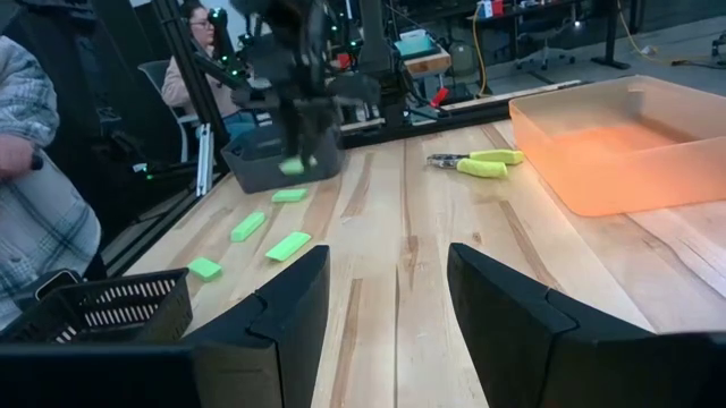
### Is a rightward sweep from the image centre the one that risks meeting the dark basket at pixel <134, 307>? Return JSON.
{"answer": "no"}

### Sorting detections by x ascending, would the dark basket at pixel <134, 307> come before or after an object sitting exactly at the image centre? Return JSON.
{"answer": "before"}

